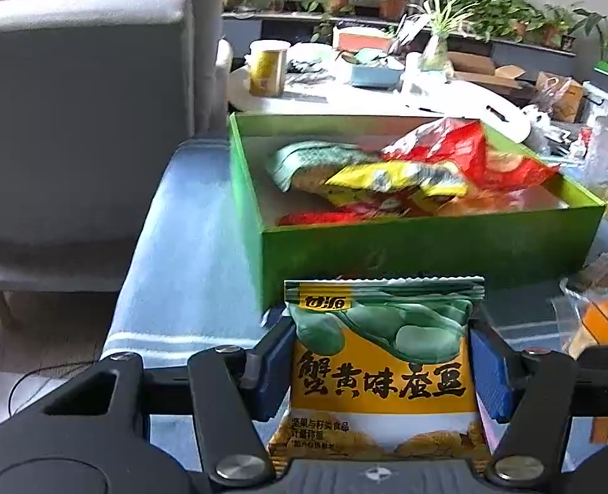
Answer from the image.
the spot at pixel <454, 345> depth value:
5.3in
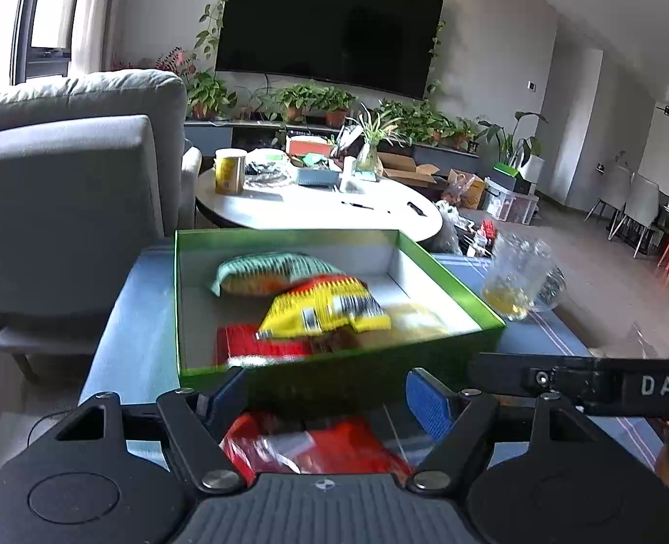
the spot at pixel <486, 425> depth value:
3.1in
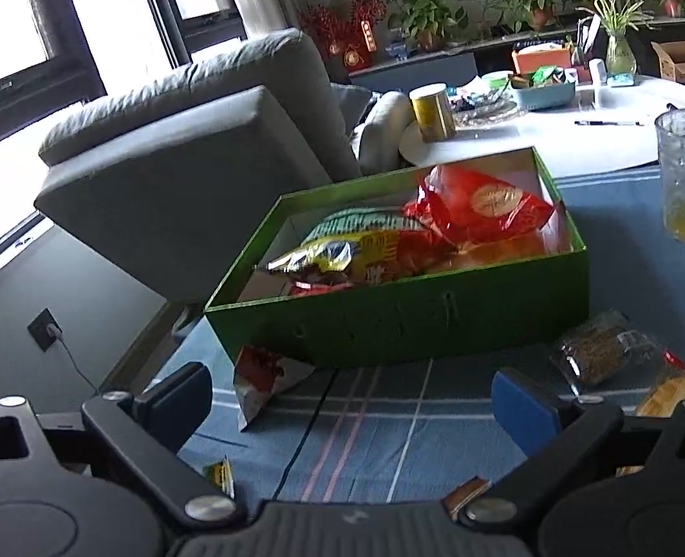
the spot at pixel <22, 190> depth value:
45.4in
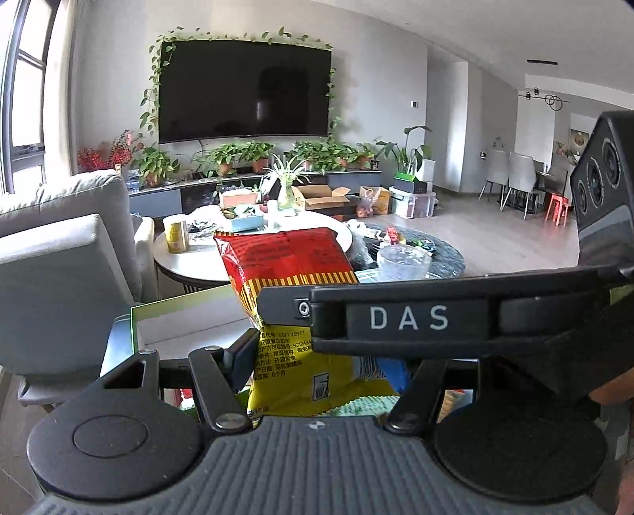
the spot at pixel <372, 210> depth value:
111.5in
